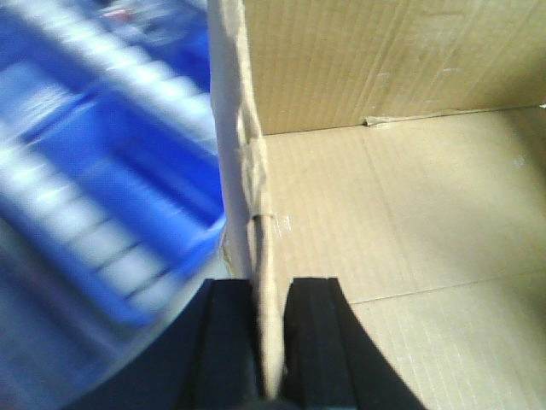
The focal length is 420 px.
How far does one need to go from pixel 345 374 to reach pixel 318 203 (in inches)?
9.85

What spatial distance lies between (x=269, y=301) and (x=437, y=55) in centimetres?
28.1

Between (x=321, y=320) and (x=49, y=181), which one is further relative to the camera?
(x=49, y=181)

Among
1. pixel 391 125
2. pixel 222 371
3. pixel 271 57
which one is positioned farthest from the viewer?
pixel 391 125

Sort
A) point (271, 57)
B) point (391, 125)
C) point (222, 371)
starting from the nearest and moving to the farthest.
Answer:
point (222, 371), point (271, 57), point (391, 125)

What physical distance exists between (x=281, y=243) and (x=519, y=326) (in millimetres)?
172

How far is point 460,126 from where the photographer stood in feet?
1.23

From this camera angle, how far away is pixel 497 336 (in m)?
0.29

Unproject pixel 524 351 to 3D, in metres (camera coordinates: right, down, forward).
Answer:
(0.174, 0.110, 0.282)

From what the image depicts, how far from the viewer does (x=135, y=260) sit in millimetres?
351

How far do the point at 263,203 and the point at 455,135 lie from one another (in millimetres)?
318

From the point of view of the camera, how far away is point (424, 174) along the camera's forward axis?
33.9cm

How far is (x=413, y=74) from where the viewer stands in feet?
1.04

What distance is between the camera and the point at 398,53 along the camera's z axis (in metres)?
0.29

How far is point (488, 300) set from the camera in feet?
0.97

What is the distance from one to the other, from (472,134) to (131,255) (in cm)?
31.1

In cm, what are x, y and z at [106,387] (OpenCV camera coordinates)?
(-2.5, 3.2, 6.7)

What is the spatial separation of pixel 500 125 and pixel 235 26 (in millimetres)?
343

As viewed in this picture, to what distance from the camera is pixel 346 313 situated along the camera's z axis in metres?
0.09

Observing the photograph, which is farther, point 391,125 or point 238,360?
point 391,125

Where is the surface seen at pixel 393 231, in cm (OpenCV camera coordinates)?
(9.6, 3.3, 31.3)

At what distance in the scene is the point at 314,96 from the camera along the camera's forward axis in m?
0.32

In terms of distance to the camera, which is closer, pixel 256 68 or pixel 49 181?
pixel 256 68
